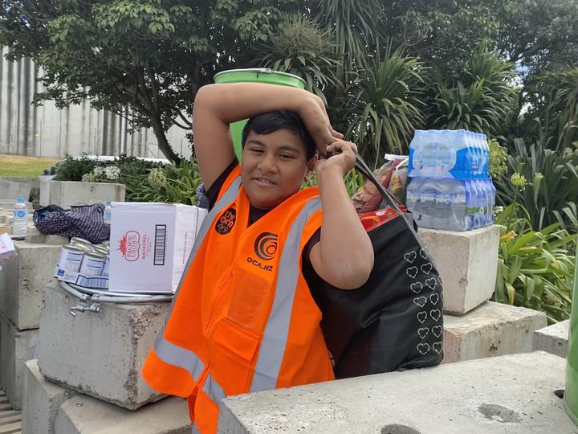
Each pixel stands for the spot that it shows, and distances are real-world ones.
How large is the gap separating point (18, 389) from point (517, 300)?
386 cm

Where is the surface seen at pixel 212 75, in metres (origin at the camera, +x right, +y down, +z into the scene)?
(-1.64, -3.03, 10.38)

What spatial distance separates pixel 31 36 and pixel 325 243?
1140cm

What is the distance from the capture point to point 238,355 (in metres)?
1.40

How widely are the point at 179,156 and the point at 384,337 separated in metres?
10.6

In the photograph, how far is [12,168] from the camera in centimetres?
1905

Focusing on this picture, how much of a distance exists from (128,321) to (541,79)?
11.7m

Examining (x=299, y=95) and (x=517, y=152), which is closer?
(x=299, y=95)

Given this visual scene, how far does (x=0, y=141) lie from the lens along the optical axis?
21.9 m

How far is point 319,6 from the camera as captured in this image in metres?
9.41

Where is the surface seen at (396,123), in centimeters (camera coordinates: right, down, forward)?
(171, -148, 766)

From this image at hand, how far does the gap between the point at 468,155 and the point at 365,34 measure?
733 cm

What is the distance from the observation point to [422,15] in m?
10.4

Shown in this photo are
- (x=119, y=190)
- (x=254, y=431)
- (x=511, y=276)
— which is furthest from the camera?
(x=119, y=190)

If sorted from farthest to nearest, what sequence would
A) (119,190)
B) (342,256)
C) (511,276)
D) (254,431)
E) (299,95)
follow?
1. (119,190)
2. (511,276)
3. (299,95)
4. (342,256)
5. (254,431)

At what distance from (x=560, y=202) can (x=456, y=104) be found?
295 centimetres

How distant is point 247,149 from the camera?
5.15 feet

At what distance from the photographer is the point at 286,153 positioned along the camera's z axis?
1540 mm

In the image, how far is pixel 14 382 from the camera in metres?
3.58

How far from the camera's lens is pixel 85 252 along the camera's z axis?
7.36 feet

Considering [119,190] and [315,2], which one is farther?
[315,2]

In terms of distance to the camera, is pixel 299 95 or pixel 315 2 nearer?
pixel 299 95

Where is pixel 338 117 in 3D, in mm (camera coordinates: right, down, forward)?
(869, -1745, 8539)
